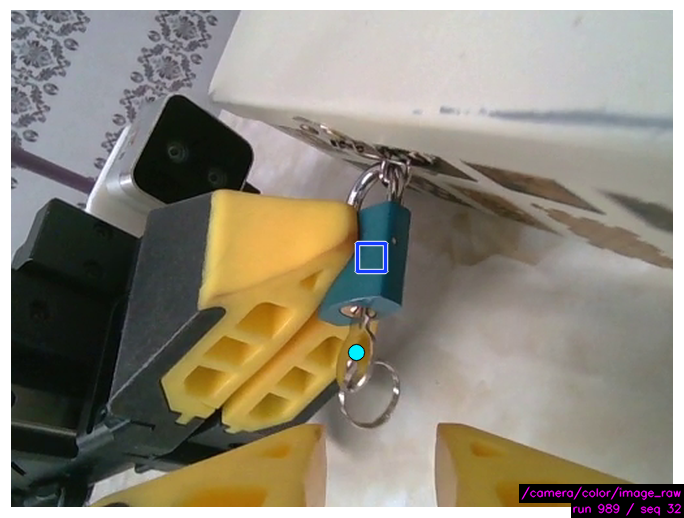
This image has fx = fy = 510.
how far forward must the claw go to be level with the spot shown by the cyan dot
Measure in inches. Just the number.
1.7

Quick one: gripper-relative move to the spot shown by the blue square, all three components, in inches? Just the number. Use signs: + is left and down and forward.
(+0.1, -0.9, +1.4)

